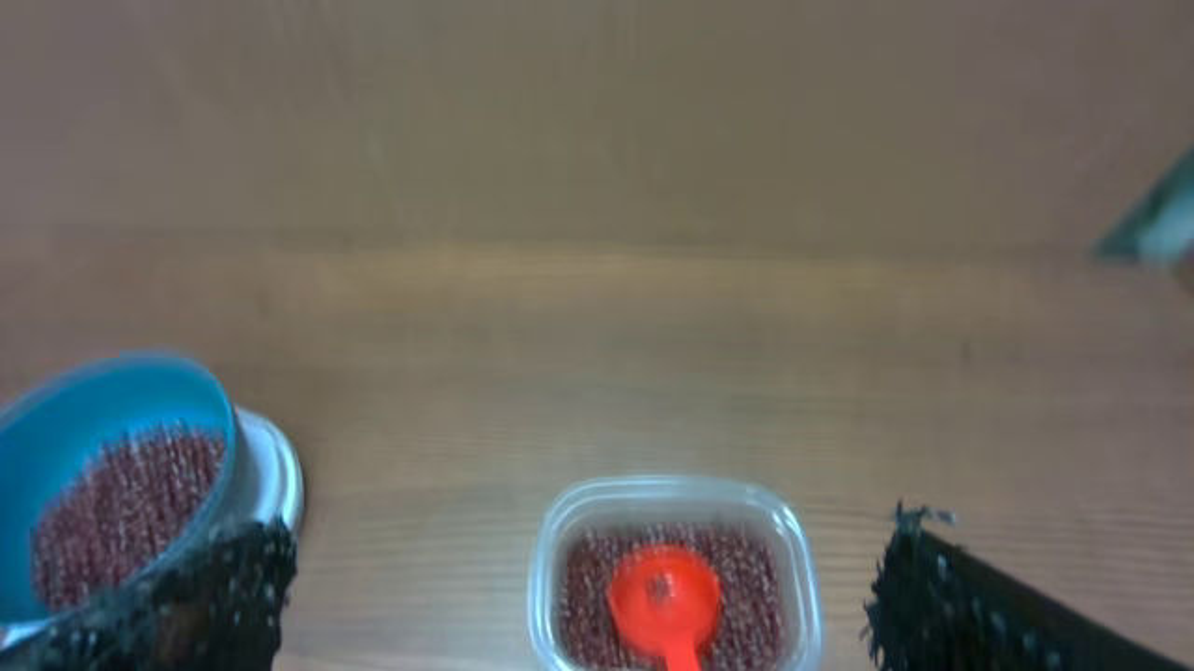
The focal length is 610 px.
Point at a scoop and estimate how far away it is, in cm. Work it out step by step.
Pixel: (665, 589)
Opposite edges: (611, 584), (715, 624)
Size in the image = √((715 − 611)² + (624 − 584)²) = 111 px
Real size ≈ 6.4 cm
Distance from the camera = focal length × real size ÷ size in the image = 610 × 6.4 ÷ 111 = 35.2 cm
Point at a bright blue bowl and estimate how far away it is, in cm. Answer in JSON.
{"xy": [135, 392], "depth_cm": 41.7}
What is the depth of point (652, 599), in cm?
35.9
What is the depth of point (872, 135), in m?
0.48
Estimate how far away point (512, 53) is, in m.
0.45
